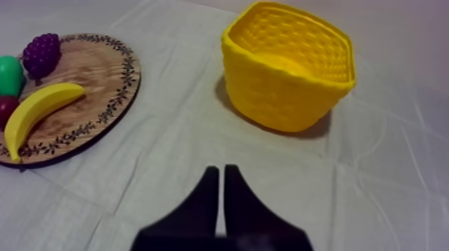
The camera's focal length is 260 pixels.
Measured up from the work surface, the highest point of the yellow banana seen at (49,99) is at 39 millimeters.
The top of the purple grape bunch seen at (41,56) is 50 millimeters above the work surface.
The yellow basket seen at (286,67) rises 110 millimeters from the work surface.
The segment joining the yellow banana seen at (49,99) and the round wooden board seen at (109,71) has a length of 115 millimeters.
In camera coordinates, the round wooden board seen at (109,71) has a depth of 380 millimeters.
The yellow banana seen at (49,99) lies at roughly 291 millimeters from the camera.
